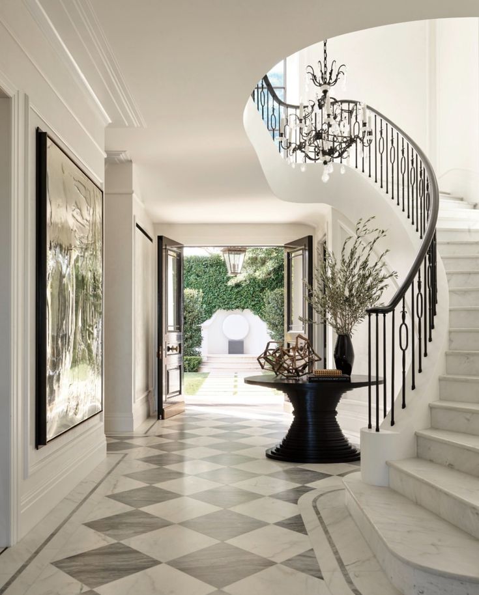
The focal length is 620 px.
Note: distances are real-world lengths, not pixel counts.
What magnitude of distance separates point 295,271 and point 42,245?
250 inches

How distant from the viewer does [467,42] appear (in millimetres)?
8039

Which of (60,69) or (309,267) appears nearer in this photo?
(60,69)

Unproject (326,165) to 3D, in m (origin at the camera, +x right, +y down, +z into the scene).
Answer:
(0.75, -1.14, 5.31)

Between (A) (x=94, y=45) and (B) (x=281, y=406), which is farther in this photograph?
(B) (x=281, y=406)

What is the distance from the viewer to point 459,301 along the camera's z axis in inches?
217

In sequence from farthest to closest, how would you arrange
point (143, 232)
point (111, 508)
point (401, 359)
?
point (143, 232) > point (401, 359) > point (111, 508)

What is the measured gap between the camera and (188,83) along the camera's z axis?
4832 mm

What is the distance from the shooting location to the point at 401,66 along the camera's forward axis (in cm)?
888

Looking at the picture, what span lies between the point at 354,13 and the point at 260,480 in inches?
133

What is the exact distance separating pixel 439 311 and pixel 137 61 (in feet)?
9.62

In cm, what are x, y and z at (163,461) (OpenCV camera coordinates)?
(-69, 148, 557)

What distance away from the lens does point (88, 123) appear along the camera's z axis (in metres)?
5.09

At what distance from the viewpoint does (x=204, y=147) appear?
20.7 ft

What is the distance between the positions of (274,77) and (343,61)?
1339 millimetres

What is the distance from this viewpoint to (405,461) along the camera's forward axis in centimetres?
382

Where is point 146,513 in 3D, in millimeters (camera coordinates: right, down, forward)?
(-593, 1378, 3924)

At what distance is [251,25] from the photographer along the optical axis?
3930mm

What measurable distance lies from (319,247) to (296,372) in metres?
3.98

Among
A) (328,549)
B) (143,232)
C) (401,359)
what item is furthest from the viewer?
(143,232)

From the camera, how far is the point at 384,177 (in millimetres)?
8078

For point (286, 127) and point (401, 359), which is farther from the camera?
point (401, 359)

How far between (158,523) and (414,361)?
2.04m
